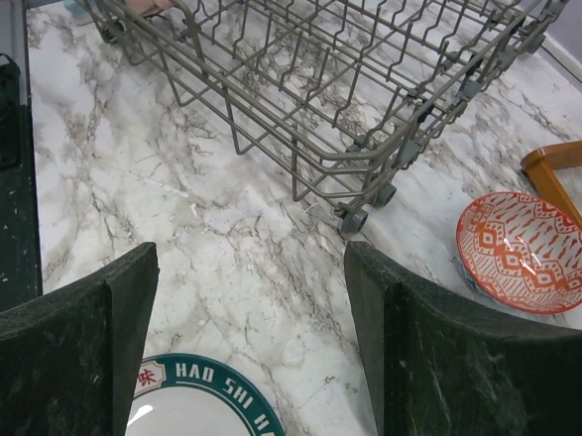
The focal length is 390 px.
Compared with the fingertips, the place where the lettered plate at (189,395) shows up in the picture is lower.
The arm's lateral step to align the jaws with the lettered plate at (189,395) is 2.5 inches left.
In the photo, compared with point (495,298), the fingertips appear higher.
